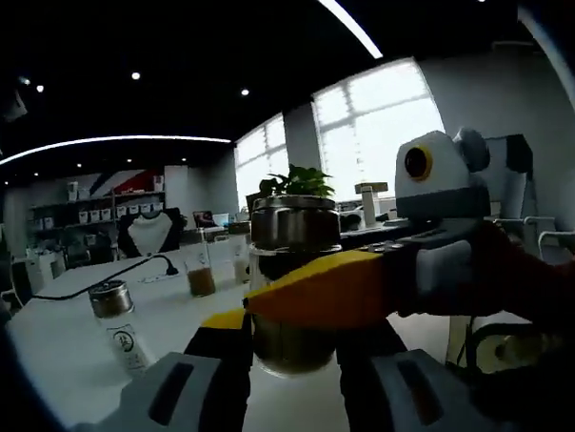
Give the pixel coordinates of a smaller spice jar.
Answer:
(118, 321)

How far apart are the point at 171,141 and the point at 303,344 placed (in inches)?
205.51

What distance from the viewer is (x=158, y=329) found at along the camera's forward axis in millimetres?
194

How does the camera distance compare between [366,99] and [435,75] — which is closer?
[435,75]

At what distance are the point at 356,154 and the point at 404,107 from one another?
905 mm

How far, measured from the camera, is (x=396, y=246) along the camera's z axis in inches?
2.61

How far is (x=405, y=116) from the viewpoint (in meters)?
1.844

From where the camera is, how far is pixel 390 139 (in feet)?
6.669

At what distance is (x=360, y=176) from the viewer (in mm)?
2394

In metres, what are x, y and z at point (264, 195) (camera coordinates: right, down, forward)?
(-0.122, -0.105, 1.043)

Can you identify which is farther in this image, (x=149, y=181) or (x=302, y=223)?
(x=149, y=181)

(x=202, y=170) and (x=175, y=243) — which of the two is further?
(x=202, y=170)

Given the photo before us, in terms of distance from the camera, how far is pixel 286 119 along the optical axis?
3133 mm

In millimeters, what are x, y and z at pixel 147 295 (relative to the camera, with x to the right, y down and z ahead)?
(-295, 161, 317)

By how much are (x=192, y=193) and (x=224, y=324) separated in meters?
5.462

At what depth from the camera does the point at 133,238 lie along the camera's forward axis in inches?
36.81

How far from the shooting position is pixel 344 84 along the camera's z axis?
2.337m

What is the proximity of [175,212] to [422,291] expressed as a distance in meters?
1.283
